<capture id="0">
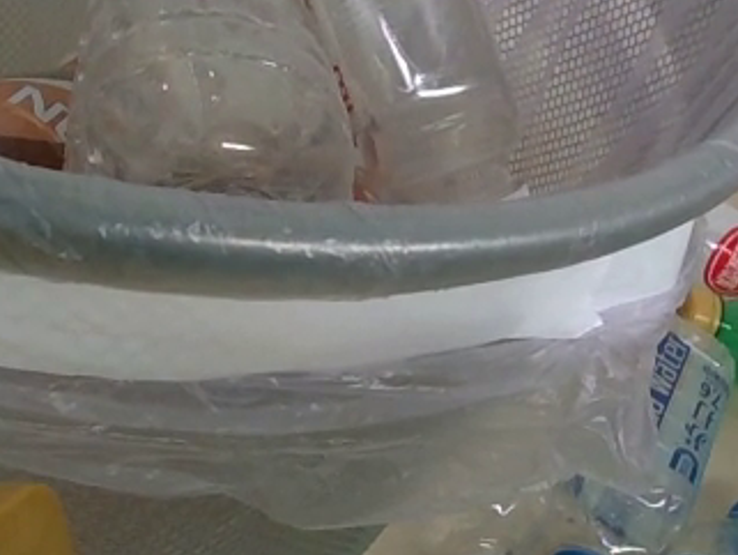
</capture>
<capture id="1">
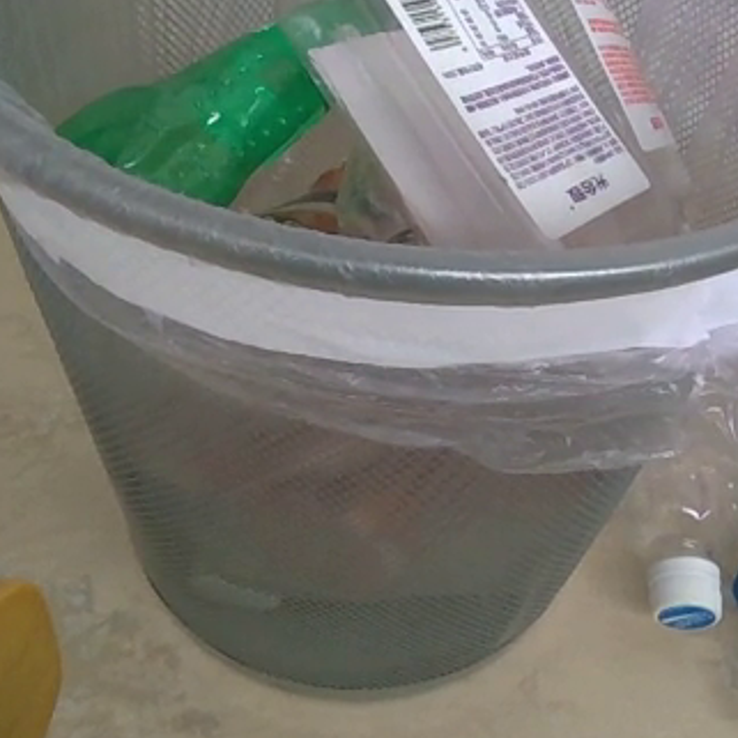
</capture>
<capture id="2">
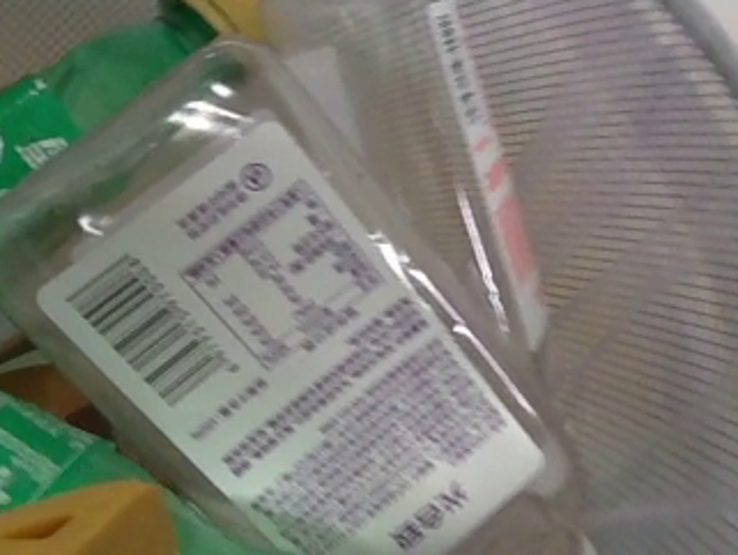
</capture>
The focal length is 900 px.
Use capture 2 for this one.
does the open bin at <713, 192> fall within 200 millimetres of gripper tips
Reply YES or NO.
YES.
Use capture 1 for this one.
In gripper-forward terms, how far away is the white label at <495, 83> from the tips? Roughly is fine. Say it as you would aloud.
One hundred seventy-nine millimetres.
